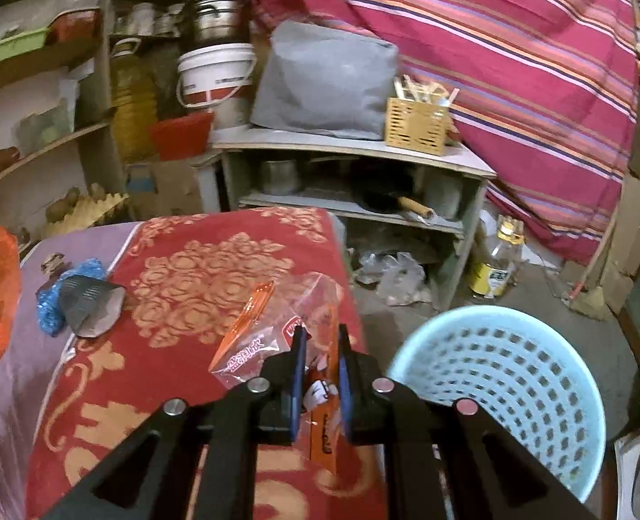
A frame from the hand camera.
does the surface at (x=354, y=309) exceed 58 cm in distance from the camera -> no
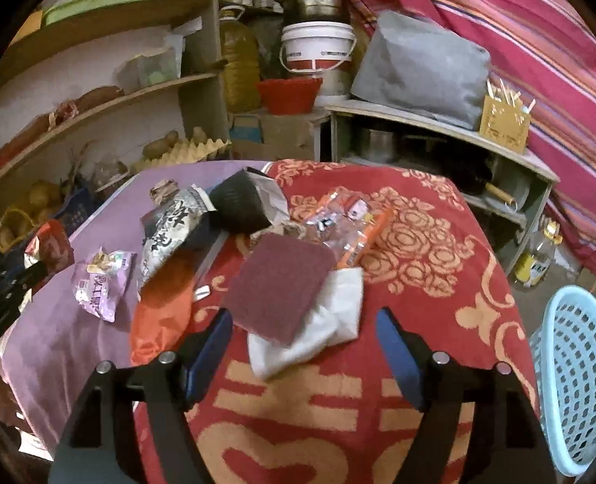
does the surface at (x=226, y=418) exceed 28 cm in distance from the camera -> no
